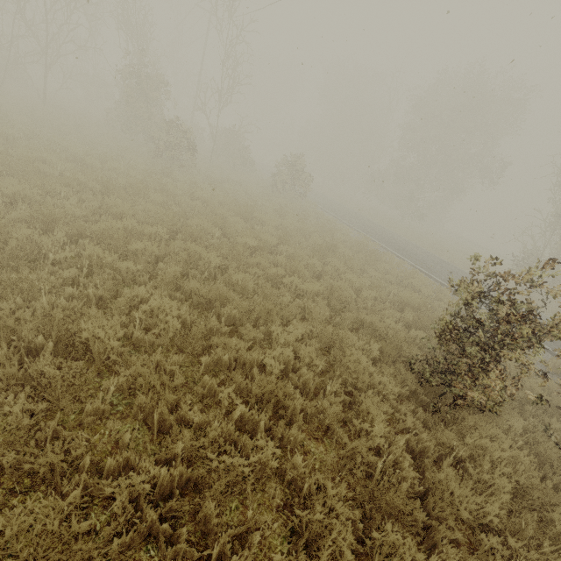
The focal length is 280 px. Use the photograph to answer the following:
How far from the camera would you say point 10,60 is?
72.9 ft

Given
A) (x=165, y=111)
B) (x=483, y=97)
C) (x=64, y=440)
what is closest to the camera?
(x=64, y=440)

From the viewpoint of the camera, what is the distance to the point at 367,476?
12.6 feet

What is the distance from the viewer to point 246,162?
25.5 metres

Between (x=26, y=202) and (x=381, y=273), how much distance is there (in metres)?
11.3

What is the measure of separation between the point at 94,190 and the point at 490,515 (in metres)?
11.5

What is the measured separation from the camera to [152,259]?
20.9 feet

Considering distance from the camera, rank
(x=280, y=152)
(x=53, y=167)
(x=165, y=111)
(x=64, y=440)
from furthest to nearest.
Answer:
(x=280, y=152)
(x=165, y=111)
(x=53, y=167)
(x=64, y=440)

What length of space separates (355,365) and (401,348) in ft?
6.41

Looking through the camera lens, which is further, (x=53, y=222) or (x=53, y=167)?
(x=53, y=167)

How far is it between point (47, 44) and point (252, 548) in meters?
26.5

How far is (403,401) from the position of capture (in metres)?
5.43

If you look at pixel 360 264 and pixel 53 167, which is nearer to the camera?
pixel 53 167

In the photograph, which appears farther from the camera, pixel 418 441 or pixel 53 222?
pixel 53 222

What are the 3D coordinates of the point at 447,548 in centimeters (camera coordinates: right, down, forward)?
(184, 295, 309)

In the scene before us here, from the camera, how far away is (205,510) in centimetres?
261

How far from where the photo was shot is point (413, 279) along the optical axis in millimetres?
12016

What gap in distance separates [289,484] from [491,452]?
323cm

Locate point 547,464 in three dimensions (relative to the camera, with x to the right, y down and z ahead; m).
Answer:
(4.69, 3.23, 4.93)

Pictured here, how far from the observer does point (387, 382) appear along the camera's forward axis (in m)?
5.00
